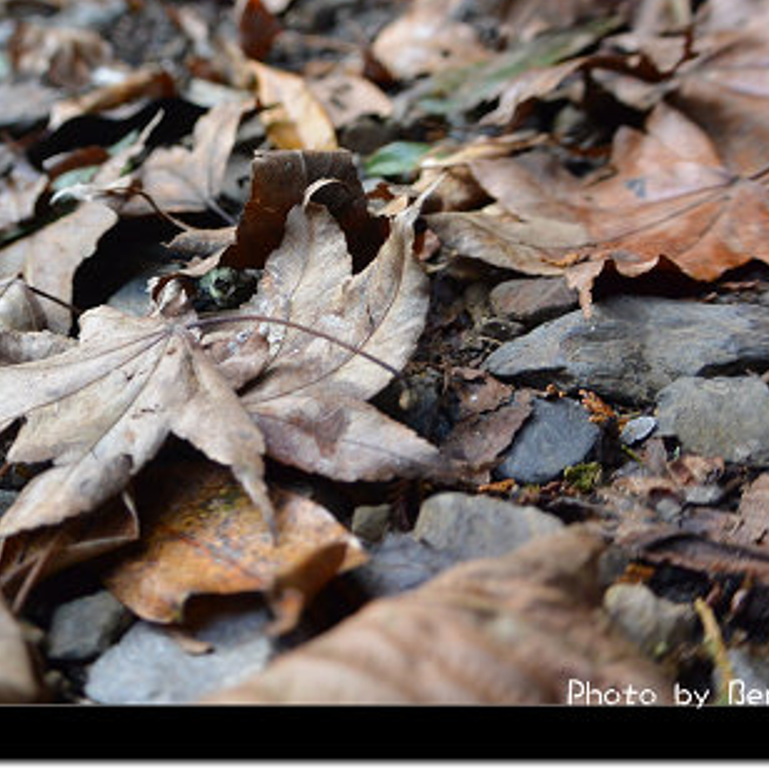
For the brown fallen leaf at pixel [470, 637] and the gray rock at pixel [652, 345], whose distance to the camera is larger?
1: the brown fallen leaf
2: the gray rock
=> 2: the gray rock
